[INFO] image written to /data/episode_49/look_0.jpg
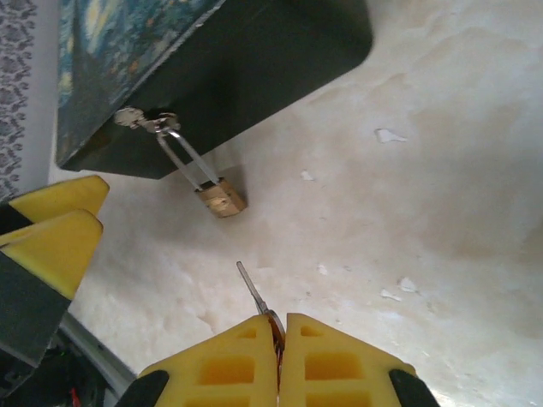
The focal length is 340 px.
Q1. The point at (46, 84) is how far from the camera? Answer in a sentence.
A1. Its depth is about 67.3 cm.

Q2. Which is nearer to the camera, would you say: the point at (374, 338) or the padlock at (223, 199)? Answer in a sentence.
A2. The point at (374, 338) is closer.

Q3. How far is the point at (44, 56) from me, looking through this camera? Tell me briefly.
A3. Roughly 66.8 cm.

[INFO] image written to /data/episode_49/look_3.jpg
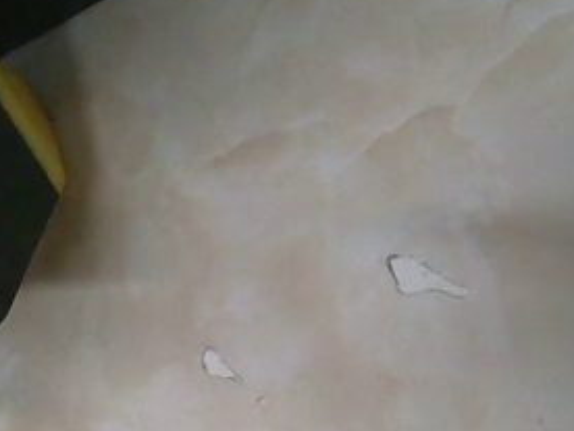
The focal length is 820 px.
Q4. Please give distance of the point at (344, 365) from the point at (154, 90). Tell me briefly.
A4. About 8.2 cm apart.

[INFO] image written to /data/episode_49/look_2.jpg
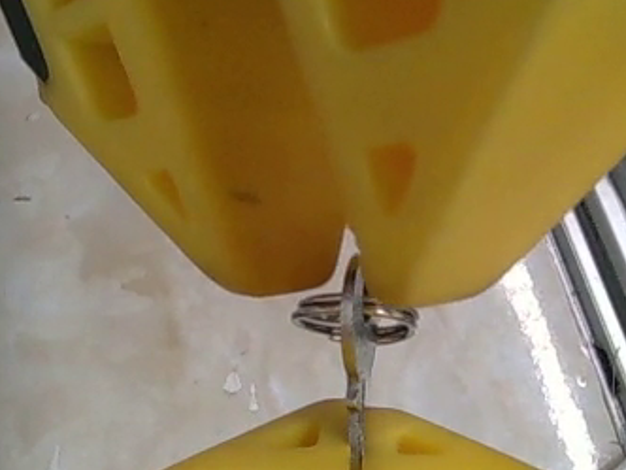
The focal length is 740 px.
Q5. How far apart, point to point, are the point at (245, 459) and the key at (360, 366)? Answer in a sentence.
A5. They're about 1.6 cm apart.

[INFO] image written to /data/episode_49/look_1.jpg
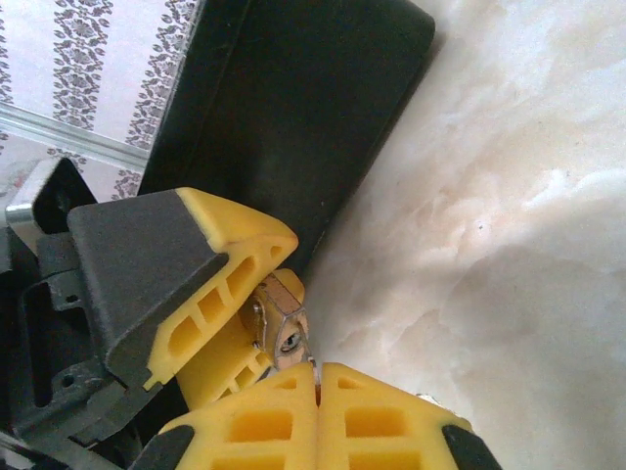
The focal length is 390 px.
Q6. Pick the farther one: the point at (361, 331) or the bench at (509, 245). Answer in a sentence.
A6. It's the point at (361, 331).

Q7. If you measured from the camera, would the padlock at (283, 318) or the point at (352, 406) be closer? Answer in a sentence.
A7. It looks like the point at (352, 406) is nearer.

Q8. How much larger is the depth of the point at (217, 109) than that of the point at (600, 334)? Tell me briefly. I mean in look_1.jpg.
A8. Estimated 6.1 cm.

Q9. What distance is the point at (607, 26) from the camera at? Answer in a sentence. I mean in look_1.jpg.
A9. It's roughly 10.3 cm from the lens.

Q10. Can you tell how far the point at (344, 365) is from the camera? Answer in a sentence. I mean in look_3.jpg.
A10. It's 15.8 cm away.

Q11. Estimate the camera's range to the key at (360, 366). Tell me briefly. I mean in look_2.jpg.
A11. 8.5 cm, roughly.

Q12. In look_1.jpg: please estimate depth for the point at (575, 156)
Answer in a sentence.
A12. That's 10.2 cm.

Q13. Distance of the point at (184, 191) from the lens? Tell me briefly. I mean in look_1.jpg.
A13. Close to 12.2 cm.

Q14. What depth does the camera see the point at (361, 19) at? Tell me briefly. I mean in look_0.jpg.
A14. Close to 17.1 cm.

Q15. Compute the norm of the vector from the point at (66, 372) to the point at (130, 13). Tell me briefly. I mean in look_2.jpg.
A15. roughly 25.1 cm

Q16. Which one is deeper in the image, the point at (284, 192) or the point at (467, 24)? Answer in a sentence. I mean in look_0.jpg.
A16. The point at (284, 192) is further away.

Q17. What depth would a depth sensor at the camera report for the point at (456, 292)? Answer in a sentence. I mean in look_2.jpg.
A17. The point at (456, 292) sits about 6.5 cm away.

